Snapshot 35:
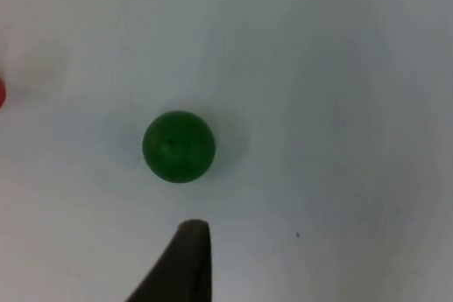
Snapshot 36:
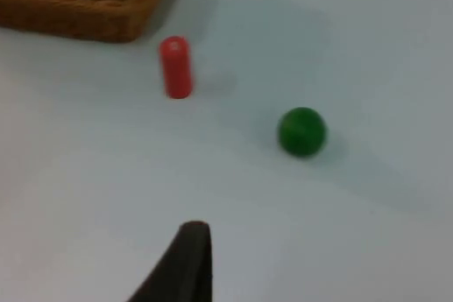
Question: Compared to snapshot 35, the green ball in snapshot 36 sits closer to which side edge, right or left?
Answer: right

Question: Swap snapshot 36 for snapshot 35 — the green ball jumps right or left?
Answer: left

